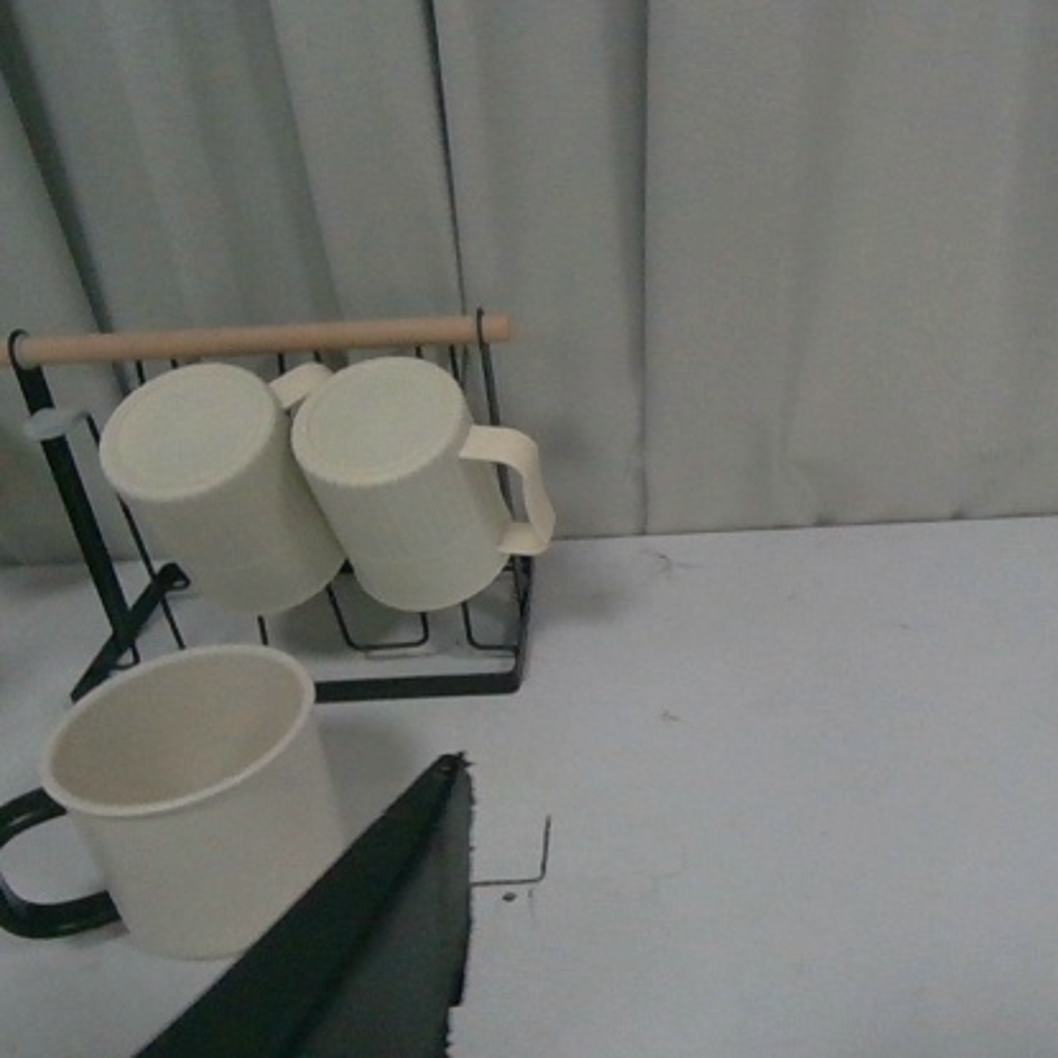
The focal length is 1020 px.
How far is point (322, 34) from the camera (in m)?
0.45
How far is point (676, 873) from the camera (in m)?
0.42
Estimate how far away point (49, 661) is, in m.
0.56
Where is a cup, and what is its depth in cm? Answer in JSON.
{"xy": [189, 766], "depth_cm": 43.1}
